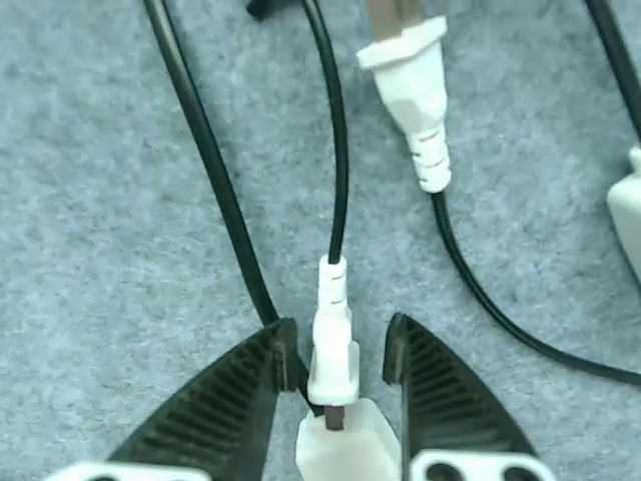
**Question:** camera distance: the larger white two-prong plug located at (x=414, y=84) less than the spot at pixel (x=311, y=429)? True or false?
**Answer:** true

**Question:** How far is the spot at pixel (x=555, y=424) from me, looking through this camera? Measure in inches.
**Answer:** 6.3in

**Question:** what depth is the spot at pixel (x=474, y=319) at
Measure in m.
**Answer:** 0.144m

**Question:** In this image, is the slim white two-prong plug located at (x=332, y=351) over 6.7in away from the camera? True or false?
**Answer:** false

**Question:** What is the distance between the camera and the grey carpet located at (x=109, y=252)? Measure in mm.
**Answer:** 134mm

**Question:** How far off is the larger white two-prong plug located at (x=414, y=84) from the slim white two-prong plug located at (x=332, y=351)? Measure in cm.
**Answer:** 6.9cm

